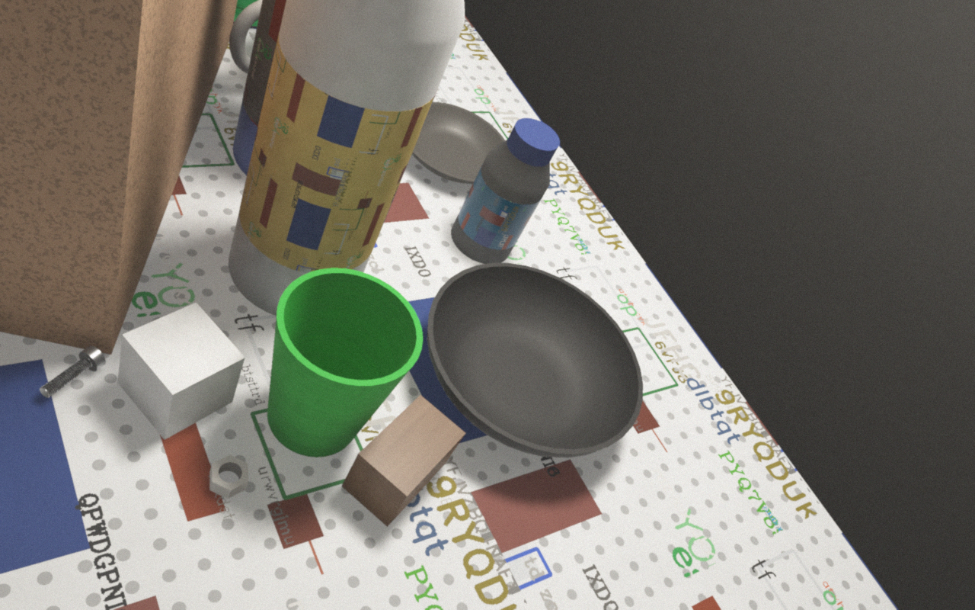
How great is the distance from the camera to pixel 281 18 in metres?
0.438

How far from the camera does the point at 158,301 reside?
16.98 inches

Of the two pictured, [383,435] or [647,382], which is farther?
[647,382]

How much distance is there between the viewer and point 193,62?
1.414ft

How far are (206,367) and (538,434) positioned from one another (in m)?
0.188

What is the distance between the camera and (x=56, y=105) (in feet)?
0.968

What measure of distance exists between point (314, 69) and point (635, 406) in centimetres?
25.5

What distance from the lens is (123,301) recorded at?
39.5 centimetres

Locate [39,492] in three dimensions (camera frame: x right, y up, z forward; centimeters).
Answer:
(-19.1, -8.0, 34.7)

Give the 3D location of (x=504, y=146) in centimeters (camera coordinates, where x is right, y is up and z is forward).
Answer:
(1.1, 9.8, 50.3)

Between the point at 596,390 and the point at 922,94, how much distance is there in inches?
16.30

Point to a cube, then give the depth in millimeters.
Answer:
(179,369), 366 millimeters

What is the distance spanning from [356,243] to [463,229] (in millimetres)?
126

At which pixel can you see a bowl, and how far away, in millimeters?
[533,361], 501 millimeters

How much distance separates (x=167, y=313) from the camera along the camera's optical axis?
429mm

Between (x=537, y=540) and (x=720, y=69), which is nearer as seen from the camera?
(x=537, y=540)

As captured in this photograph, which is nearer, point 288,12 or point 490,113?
point 288,12

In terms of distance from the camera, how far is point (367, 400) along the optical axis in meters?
0.363

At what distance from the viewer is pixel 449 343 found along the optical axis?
477mm
